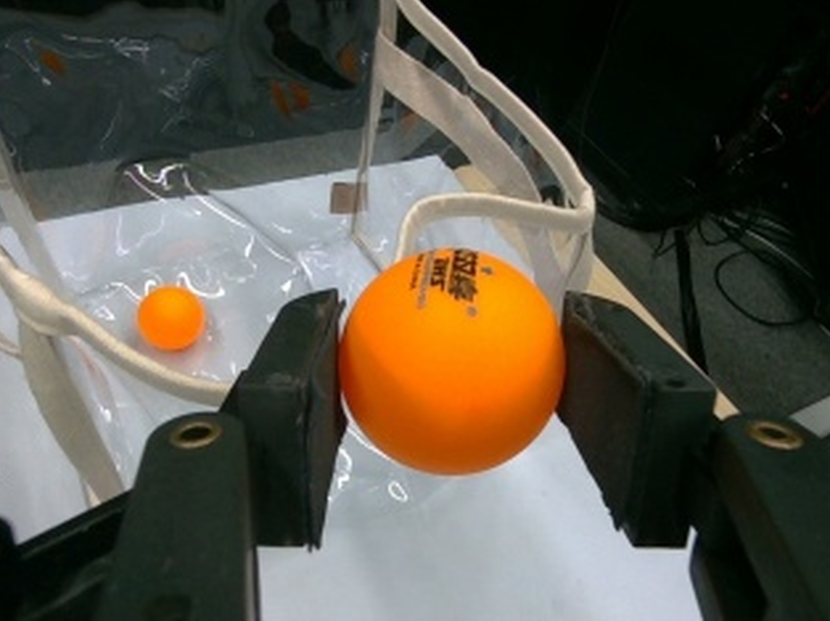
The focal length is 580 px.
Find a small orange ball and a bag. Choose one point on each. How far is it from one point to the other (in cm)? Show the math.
Small orange ball: pixel (173, 310), depth ≈ 35.2 cm
Bag: pixel (231, 141), depth ≈ 39.4 cm
Difference in the image plane ≈ 11.8 cm
Depth difference = 39.4 − 35.2 = 4.2 cm
Straight-line distance = √(difference in the image plane² + depth difference²) = √(11.8² + 4.2²) = 12.5 cm
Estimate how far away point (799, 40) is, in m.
1.45
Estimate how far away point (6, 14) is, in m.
0.26
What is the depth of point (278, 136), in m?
0.41
